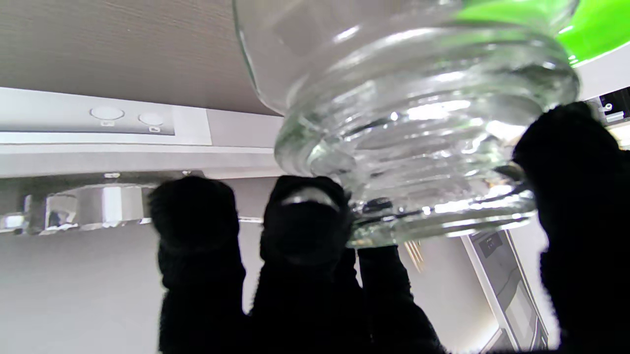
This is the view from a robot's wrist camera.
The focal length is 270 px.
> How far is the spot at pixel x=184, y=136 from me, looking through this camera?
roughly 33.8cm
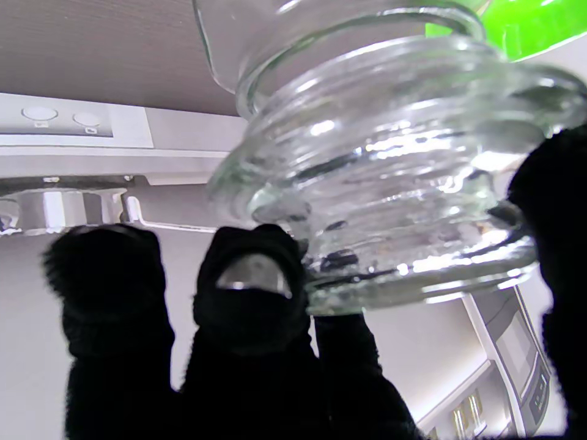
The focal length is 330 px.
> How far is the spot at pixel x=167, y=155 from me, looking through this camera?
roughly 38.7cm
